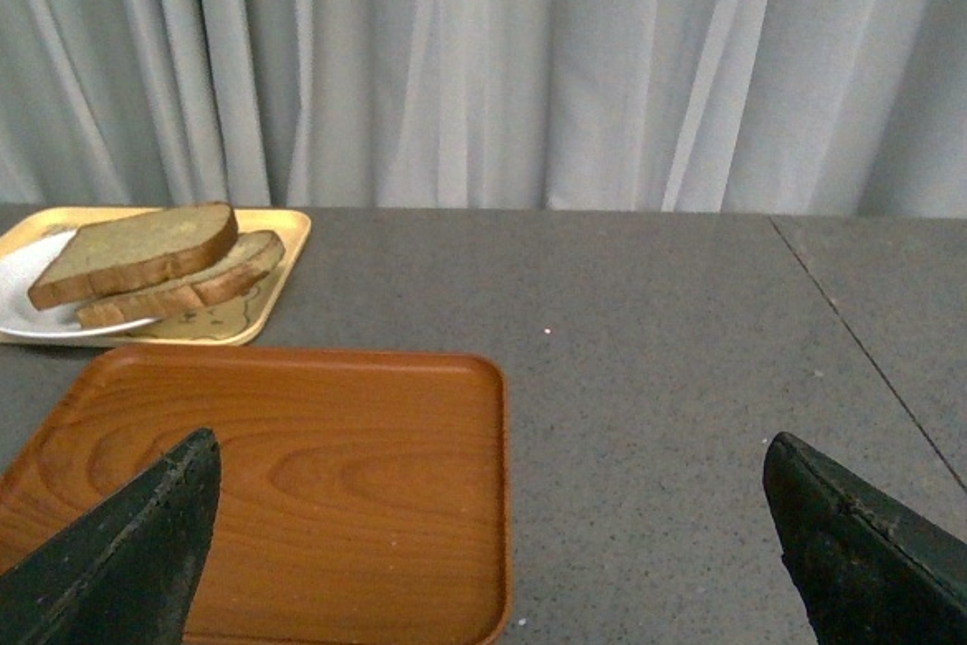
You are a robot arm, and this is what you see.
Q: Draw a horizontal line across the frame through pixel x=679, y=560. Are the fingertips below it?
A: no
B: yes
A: A
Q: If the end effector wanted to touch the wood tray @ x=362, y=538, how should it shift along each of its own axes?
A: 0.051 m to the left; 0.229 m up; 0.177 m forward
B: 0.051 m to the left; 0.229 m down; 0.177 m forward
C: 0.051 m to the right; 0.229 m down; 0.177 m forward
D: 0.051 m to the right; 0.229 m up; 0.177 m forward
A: B
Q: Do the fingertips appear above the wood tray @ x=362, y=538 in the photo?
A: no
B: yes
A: B
